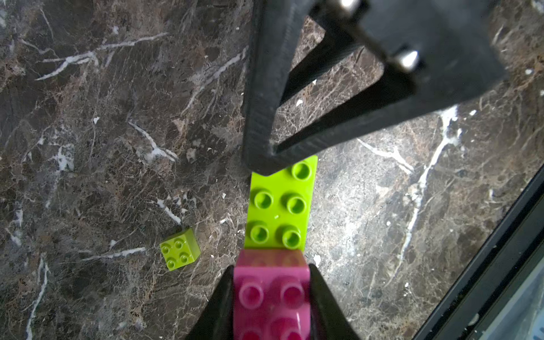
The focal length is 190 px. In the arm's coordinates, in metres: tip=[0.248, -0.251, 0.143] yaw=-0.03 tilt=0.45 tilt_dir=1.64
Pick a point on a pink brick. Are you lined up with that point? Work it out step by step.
Pink brick: pixel (271, 273)
Going straight down, the gripper lands at: (267, 272)
Error right in the picture ~ 0.003 m
Error up in the picture ~ 0.008 m
Picture right, in the arm's axes = (cos(yaw), sin(yaw)) = (cos(-0.03), sin(-0.03)) = (1.000, -0.030)
Picture up, in the arm's axes = (-sin(yaw), cos(yaw)) = (0.030, 1.000)
Move = error right * picture right + error up * picture up = 0.003 * (1.000, -0.030) + 0.008 * (0.030, 1.000) = (0.003, 0.008) m
Target = tip + move = (0.248, -0.251) + (0.003, 0.008) = (0.251, -0.243) m
Distance to move = sqrt(0.003**2 + 0.008**2) = 0.009 m
Lined up (within 0.02 m)? 0.009 < 0.02, so yes
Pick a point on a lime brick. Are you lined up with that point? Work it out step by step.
Lime brick: pixel (180, 249)
Going straight down, the gripper lands at: (267, 272)
Error right in the picture ~ -0.100 m
Error up in the picture ~ -0.039 m (measured parallel to the ground, though from here the point appears above the landing spot)
Picture right, in the arm's axes = (cos(yaw), sin(yaw)) = (cos(-0.03), sin(-0.03)) = (1.000, -0.030)
Picture up, in the arm's axes = (-sin(yaw), cos(yaw)) = (0.030, 1.000)
Move = error right * picture right + error up * picture up = -0.100 * (1.000, -0.030) + (-0.039) * (0.030, 1.000) = (-0.101, -0.036) m
Target = tip + move = (0.248, -0.251) + (-0.101, -0.036) = (0.147, -0.287) m
Distance to move = sqrt((-0.101)**2 + (-0.036)**2) = 0.107 m
Lined up (within 0.02 m)? 0.107 >= 0.02, so no
